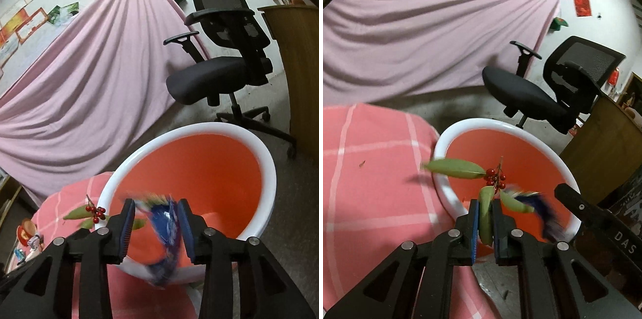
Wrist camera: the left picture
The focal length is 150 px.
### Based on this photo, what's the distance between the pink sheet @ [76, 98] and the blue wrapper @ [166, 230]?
97.5 cm

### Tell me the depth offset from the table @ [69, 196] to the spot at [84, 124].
59.2 cm

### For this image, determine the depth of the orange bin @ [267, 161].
15.2 cm

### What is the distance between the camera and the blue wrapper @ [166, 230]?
11.5 cm

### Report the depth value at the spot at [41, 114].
74.2 cm

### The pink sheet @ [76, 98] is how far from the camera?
79.9 cm

